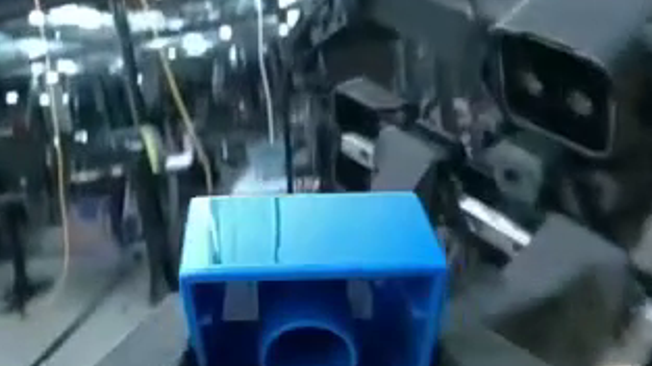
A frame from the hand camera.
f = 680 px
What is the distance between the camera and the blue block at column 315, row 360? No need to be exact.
I'd say 10 centimetres.
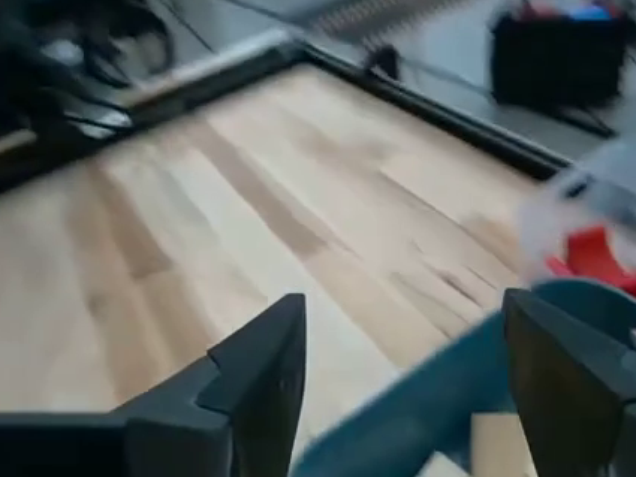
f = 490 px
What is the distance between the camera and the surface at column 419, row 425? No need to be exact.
I'd say 26 centimetres.
